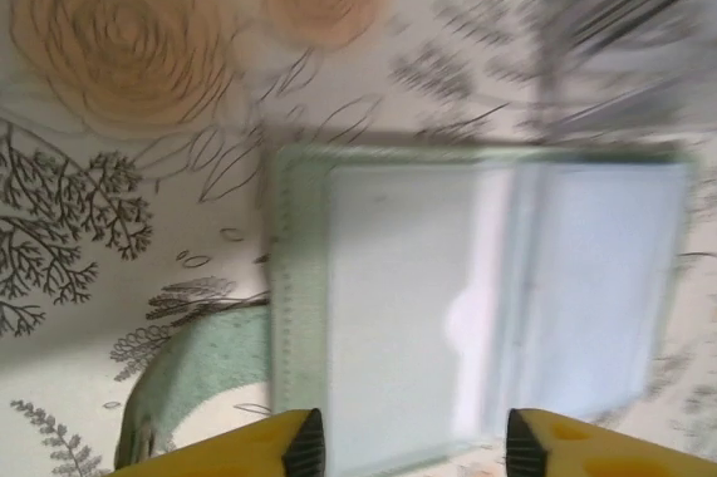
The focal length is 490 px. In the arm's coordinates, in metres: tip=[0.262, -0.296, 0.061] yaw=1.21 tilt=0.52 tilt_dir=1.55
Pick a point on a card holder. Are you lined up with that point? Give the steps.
Card holder: pixel (458, 286)
Where the gripper would land: (328, 334)
Offset right in the picture ≈ 0.043 m
Offset up in the picture ≈ 0.005 m
Picture right, in the arm's axes = (cos(yaw), sin(yaw)) = (cos(1.21), sin(1.21)) = (0.353, 0.936)
Picture up, in the arm's axes = (-sin(yaw), cos(yaw)) = (-0.936, 0.353)
Move = offset right · picture right + offset up · picture up = 0.043 · (0.353, 0.936) + 0.005 · (-0.936, 0.353) = (0.010, 0.042) m
New position = tip + move = (0.262, -0.296) + (0.010, 0.042) = (0.272, -0.254) m
Distance to move = √(0.010² + 0.042²) = 0.043 m
Lined up (within 0.02 m)? 0.043 ≥ 0.02, so no
